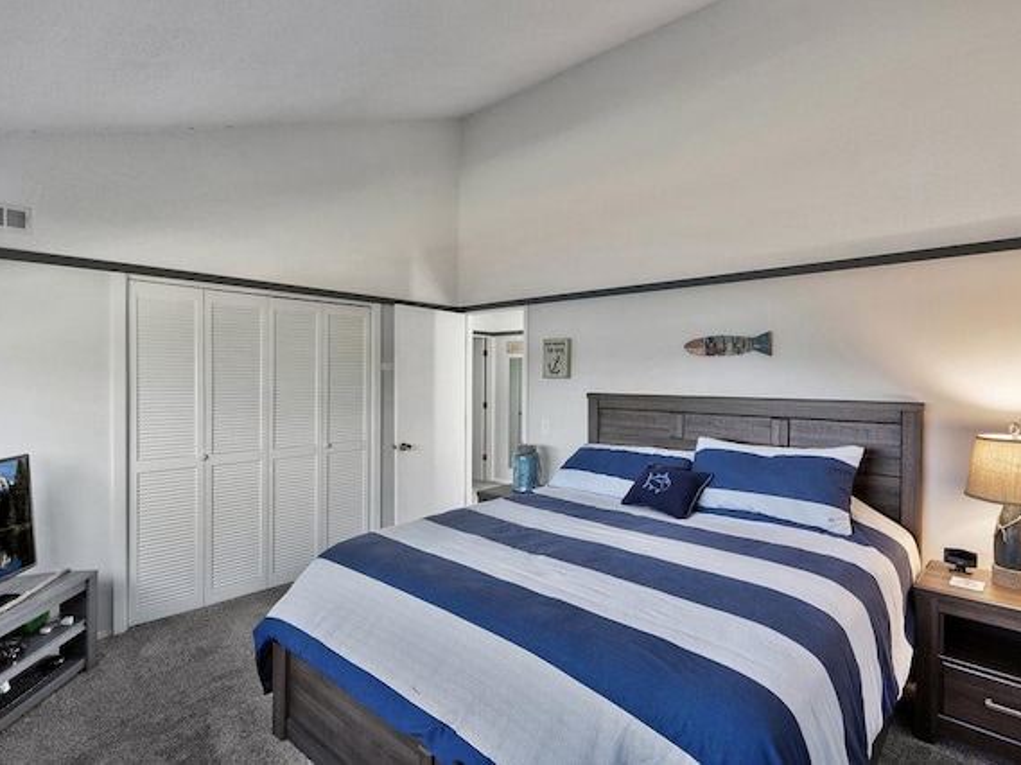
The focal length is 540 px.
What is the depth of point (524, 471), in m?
4.105
